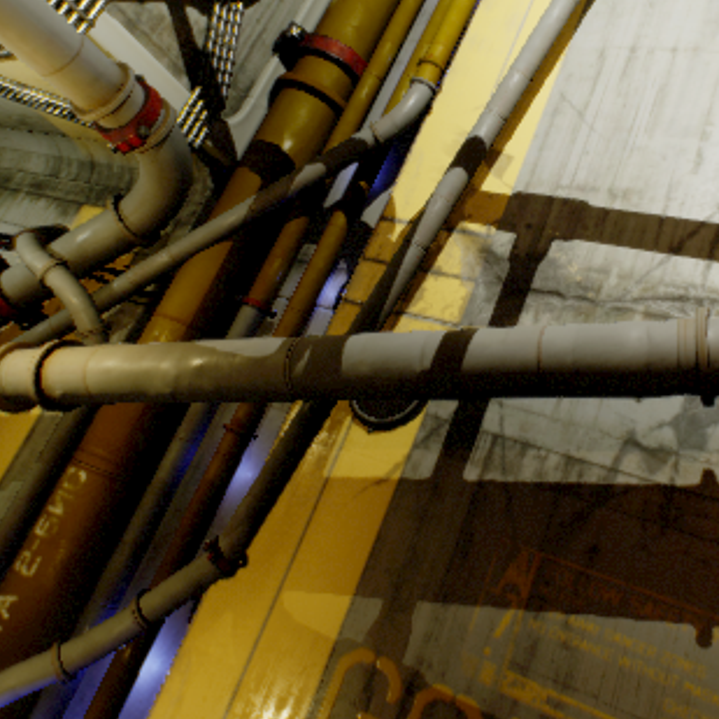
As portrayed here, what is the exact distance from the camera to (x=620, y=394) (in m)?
4.74

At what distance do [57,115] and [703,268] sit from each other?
734 cm

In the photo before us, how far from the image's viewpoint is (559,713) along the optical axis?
5.24 meters

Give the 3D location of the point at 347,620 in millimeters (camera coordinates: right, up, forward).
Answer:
(-16, -1953, 6251)

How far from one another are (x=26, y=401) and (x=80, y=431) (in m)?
0.95

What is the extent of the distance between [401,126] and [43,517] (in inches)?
196

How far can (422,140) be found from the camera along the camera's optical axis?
772cm

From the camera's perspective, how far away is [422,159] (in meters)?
7.62

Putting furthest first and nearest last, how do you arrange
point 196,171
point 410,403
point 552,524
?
point 196,171, point 410,403, point 552,524

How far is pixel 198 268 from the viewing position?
8.18 m

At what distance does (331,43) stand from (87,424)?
488 centimetres

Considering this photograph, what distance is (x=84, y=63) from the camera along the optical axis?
21.9ft

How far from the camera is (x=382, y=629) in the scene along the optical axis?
6.08 m

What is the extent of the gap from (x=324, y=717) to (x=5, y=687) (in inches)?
101

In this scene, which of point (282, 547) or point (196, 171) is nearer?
point (282, 547)

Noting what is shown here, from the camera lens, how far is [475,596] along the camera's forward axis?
19.0 feet

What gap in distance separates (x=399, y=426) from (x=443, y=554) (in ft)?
3.73

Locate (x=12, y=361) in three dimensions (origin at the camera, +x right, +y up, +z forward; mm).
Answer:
(-2944, 66, 7367)

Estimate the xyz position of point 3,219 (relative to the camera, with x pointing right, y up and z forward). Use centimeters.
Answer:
(-450, 192, 1063)

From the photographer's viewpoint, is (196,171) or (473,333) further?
(196,171)

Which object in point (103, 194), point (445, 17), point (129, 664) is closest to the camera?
point (129, 664)

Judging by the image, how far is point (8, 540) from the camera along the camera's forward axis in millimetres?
8019
